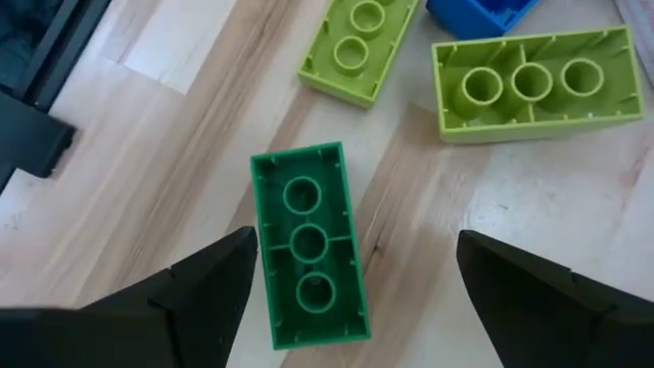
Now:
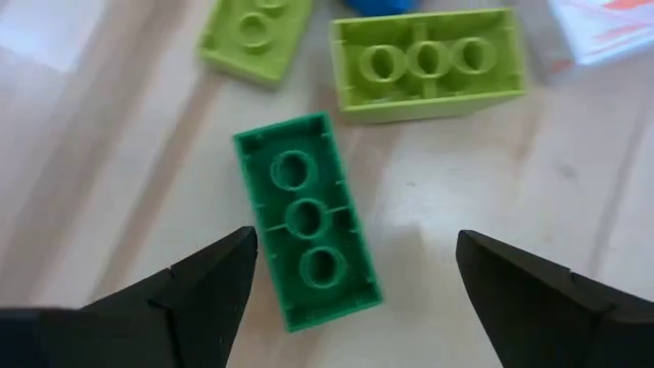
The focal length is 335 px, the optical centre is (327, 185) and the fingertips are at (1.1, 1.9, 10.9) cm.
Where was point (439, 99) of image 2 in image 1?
[537, 123]
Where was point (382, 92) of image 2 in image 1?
[478, 114]
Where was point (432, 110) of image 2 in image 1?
[529, 133]
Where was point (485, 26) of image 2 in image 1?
[595, 45]
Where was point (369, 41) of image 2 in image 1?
[466, 63]
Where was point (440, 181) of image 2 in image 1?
[532, 205]
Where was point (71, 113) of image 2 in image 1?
[186, 130]
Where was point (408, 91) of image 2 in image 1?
[504, 113]
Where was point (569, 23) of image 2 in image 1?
out of view
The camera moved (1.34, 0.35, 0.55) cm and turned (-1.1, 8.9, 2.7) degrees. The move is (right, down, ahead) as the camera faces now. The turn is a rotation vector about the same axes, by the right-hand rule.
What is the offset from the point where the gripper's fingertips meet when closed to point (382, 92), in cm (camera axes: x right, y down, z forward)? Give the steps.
Same point in image 1: (478, 114)
Lens distortion: small
Corrected for the turn = (478, 114) rotated by (1.1, -8.9, -2.7) degrees = (416, 106)
Shift in x = 416 - 382 = 34 px
Pixels from centre = 416 - 327 = 89 px
Depth = (focal length * move right - pixels from centre * move ahead) / shift = (335 * 1.34 - 89 * 0.55) / 34 = (448.9 - 48.95) / 34 = 399.95 / 34 = 11.8 cm
Right of the camera = (x - centre x) * depth / focal length = (382 - 327) * 11.8 / 335 = 1.9 cm
Down from the camera = (y - centre y) * depth / focal length = (92 - 185) * 11.8 / 335 = -3.3 cm
From the fingertips = (right, down, depth) - fingertips = (1.9, -3.3, 11.8) - (1.1, 1.9, 10.9) = (0.8, -5.2, 0.9) cm
Is that point where the fingertips would close? no
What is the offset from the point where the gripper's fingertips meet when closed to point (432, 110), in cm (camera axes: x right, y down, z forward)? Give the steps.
Same point in image 1: (529, 133)
Lens distortion: small
Corrected for the turn = (529, 133) rotated by (1.1, -8.9, -2.7) degrees = (462, 123)
Shift in x = 462 - 432 = 30 px
Pixels from centre = 462 - 327 = 135 px
Depth = (focal length * move right - pixels from centre * move ahead) / shift = (335 * 1.34 - 135 * 0.55) / 30 = (448.9 - 74.25) / 30 = 374.65 / 30 = 12.5 cm
Right of the camera = (x - centre x) * depth / focal length = (432 - 327) * 12.5 / 335 = 3.9 cm
Down from the camera = (y - centre y) * depth / focal length = (110 - 185) * 12.5 / 335 = -2.8 cm
From the fingertips = (right, down, depth) - fingertips = (3.9, -2.8, 12.5) - (1.1, 1.9, 10.9) = (2.8, -4.7, 1.6) cm
Is that point where the fingertips would close? no
